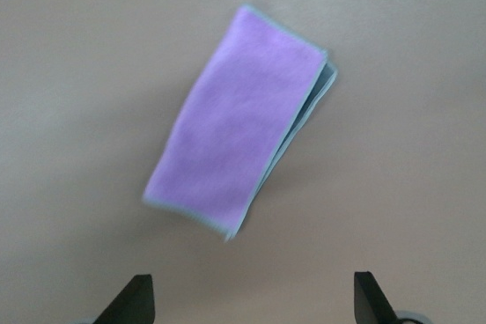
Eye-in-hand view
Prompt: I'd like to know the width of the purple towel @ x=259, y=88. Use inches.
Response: 4.8 in

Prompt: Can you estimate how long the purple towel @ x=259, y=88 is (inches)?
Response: 9.4 in

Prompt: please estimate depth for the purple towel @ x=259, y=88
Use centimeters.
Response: 37.2 cm

